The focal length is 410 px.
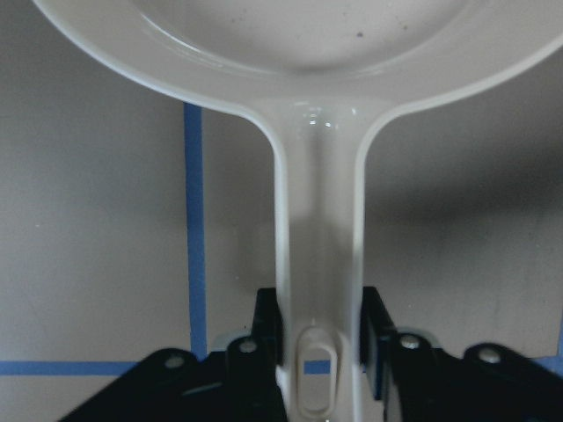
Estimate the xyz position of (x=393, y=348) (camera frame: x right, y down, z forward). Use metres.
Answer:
(0.028, 0.037, 0.109)

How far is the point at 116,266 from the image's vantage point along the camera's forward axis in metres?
0.246

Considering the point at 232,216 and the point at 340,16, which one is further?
the point at 232,216

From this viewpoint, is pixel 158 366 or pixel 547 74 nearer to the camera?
pixel 158 366

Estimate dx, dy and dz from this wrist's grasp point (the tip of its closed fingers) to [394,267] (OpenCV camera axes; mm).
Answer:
(54, -3, 95)

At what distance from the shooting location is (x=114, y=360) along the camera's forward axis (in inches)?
10.16

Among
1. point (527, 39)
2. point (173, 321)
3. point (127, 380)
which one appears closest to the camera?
point (127, 380)

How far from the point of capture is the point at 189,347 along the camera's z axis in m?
0.259

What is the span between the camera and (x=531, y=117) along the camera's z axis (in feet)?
0.785

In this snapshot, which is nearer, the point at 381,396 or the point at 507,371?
the point at 507,371

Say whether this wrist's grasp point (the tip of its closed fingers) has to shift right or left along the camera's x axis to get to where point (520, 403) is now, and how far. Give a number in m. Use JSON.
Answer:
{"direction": "right", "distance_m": 0.040}

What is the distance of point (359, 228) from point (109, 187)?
16.0cm

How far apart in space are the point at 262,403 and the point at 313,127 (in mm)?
96

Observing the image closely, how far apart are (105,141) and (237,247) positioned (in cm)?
9.7

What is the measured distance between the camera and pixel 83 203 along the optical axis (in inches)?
9.36

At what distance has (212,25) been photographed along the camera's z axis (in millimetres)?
174

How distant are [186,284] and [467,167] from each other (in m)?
0.183

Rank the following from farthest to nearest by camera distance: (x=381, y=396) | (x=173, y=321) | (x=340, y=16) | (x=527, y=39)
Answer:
(x=173, y=321), (x=340, y=16), (x=527, y=39), (x=381, y=396)

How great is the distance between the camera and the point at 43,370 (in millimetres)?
257

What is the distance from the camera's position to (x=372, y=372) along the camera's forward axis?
124mm

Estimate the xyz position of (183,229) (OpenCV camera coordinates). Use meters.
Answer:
(-0.062, 0.011, 0.244)

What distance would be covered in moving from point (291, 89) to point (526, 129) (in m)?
0.161

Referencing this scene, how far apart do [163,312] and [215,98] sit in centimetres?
16.1

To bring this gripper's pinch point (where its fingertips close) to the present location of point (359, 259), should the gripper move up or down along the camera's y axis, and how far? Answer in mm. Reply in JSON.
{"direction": "up", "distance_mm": 21}

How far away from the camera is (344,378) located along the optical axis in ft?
0.478

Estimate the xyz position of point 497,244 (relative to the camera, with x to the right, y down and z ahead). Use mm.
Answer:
(129, 22, 254)

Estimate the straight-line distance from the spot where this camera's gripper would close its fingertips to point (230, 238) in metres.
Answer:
0.101
